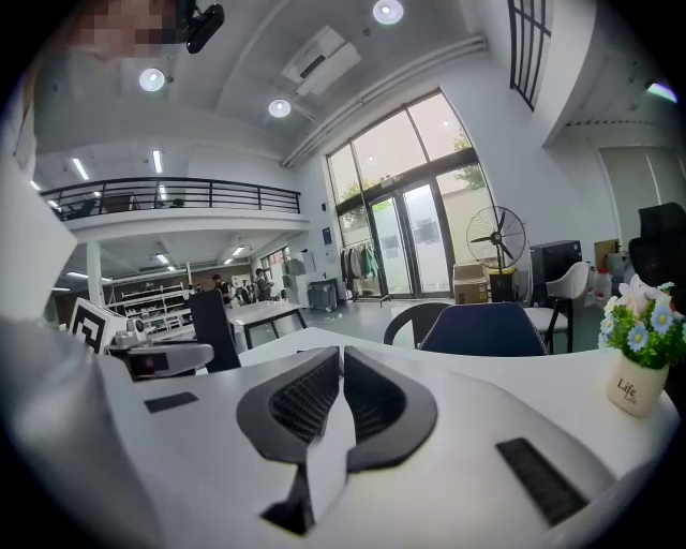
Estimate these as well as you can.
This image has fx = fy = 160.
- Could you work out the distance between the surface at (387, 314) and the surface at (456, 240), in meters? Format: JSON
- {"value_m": 1.90}
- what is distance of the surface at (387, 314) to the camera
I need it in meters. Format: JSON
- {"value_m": 2.87}
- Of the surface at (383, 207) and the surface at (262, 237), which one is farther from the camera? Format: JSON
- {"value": "surface at (262, 237)"}
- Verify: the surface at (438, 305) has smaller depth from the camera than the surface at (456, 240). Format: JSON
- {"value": true}
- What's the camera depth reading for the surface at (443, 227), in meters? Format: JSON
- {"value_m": 2.74}
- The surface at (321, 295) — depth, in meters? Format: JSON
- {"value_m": 4.05}
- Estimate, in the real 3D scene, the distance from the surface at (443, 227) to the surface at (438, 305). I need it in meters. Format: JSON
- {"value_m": 2.43}
